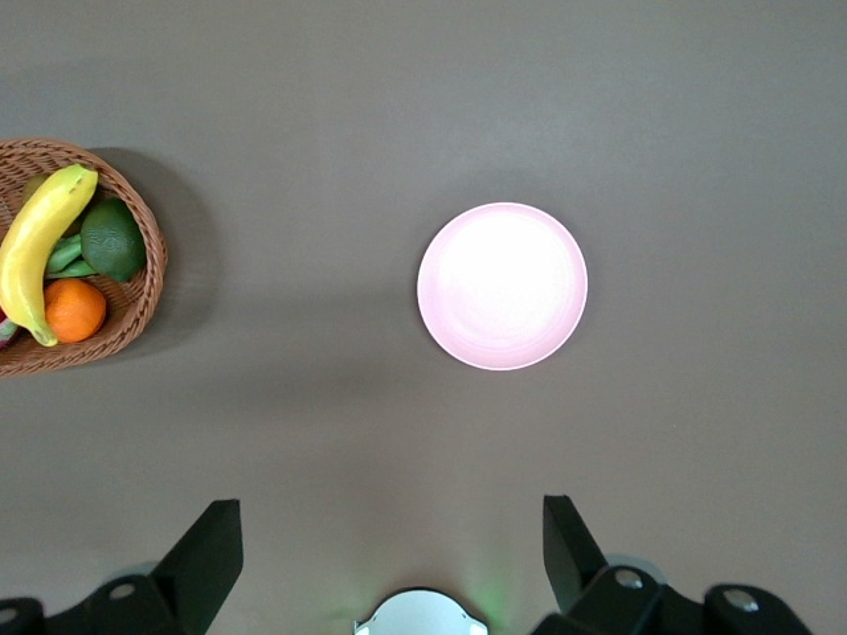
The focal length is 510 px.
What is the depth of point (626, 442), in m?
0.66
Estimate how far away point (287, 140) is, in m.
0.59
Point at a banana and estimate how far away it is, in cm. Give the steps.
Position in the image: (36, 244)
Endpoints: (22, 327), (59, 170)
Span in pixels = sqrt((59 - 22)**2 + (327 - 170)**2) = 161 px
True span ~ 17.2 cm
Distance from the camera = focal length * true span / span in pixels = 510 * 17.2 / 161 = 54.5 cm
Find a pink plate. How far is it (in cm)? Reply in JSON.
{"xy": [502, 286], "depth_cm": 61.5}
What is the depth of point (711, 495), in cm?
68.0
